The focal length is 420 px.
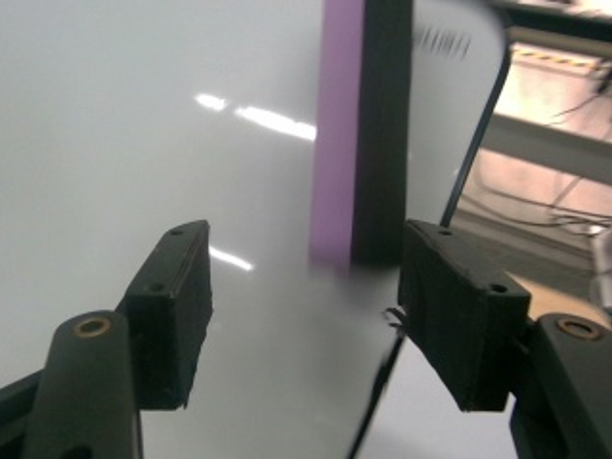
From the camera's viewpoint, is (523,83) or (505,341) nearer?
(505,341)

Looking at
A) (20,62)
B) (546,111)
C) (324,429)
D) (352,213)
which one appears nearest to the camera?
(352,213)

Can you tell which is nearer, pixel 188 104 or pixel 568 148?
pixel 188 104

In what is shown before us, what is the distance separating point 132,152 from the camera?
19.5 cm

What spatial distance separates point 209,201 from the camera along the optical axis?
7.28 inches

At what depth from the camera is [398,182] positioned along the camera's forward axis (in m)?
0.121

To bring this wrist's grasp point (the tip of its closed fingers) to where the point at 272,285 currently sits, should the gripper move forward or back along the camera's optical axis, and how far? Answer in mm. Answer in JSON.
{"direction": "forward", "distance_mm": 63}

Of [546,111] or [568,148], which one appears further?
[546,111]

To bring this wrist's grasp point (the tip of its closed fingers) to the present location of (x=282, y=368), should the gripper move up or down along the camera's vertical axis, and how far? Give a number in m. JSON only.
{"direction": "down", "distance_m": 0.051}

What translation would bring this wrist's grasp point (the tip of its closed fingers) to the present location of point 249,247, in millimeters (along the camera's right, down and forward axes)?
(-23, 1, 66)

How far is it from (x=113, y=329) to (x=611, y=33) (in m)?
1.055

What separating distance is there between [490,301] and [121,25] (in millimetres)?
213

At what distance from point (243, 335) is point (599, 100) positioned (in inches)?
107.87

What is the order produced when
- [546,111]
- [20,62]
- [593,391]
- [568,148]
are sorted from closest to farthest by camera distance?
[593,391] → [20,62] → [568,148] → [546,111]

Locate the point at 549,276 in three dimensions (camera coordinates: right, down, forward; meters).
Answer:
(0.849, 0.164, 1.531)

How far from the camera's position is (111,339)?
0.204ft

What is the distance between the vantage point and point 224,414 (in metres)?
0.174

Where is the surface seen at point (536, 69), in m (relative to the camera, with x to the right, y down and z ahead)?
(1.248, -0.871, 2.371)

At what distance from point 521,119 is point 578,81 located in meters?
1.113

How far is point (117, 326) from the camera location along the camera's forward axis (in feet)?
0.214

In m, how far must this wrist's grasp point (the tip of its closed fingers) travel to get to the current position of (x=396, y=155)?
0.038

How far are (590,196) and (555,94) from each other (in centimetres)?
60.5

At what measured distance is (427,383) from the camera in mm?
324

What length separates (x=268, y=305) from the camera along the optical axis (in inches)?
6.88

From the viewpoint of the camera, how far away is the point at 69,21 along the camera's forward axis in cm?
20.8

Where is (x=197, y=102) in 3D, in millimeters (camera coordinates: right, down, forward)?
(-51, -59, 190)

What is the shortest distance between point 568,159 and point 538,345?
1673 mm
